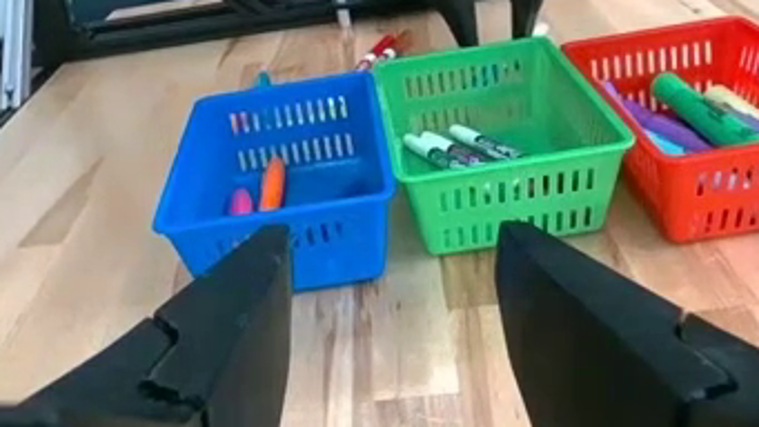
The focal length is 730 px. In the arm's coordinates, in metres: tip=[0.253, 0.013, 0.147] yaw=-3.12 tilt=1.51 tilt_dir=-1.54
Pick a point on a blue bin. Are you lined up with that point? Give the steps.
Blue bin: pixel (308, 123)
Spot straight below the gripper: below the image
Offset right in the image ≈ -0.044 m
Offset up in the image ≈ 0.329 m
Image right, in the arm's axes = (cos(yaw), sin(yaw)) = (cos(-3.12), sin(-3.12)) = (-1.000, -0.022)
Image up, in the arm's axes = (-sin(yaw), cos(yaw)) = (0.022, -1.000)
Move = offset right * image right + offset up * image up = -0.044 * (-1.000, -0.022) + 0.329 * (0.022, -1.000) = (0.051, -0.328) m
New position = tip + move = (0.253, 0.013) + (0.051, -0.328) = (0.304, -0.315) m
Distance to move = sqrt(0.051^2 + (-0.328)^2) = 0.332 m
Lined up (within 0.02 m)? 0.332 >= 0.02, so no
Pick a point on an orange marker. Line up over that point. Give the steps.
Orange marker: pixel (272, 181)
Spot straight below the gripper: below the image
Offset right in the image ≈ -0.068 m
Offset up in the image ≈ 0.290 m
Image right, in the arm's axes = (cos(yaw), sin(yaw)) = (cos(-3.12), sin(-3.12)) = (-1.000, -0.022)
Image up, in the arm's axes = (-sin(yaw), cos(yaw)) = (0.022, -1.000)
Move = offset right * image right + offset up * image up = -0.068 * (-1.000, -0.022) + 0.290 * (0.022, -1.000) = (0.074, -0.289) m
New position = tip + move = (0.253, 0.013) + (0.074, -0.289) = (0.327, -0.276) m
Distance to move = sqrt(0.074^2 + (-0.289)^2) = 0.298 m
Lined up before moving (within 0.02 m)? 0.298 >= 0.02, so no
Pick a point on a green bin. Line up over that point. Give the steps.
Green bin: pixel (506, 90)
Spot straight below the gripper: below the image
Offset right in the image ≈ 0.081 m
Offset up in the image ≈ 0.328 m
Image right, in the arm's axes = (cos(yaw), sin(yaw)) = (cos(-3.12), sin(-3.12)) = (-1.000, -0.022)
Image up, in the arm's axes = (-sin(yaw), cos(yaw)) = (0.022, -1.000)
Move = offset right * image right + offset up * image up = 0.081 * (-1.000, -0.022) + 0.328 * (0.022, -1.000) = (-0.074, -0.330) m
New position = tip + move = (0.253, 0.013) + (-0.074, -0.330) = (0.179, -0.317) m
Distance to move = sqrt((-0.074)^2 + (-0.330)^2) = 0.338 m
Lined up before moving (within 0.02 m)? 0.338 >= 0.02, so no
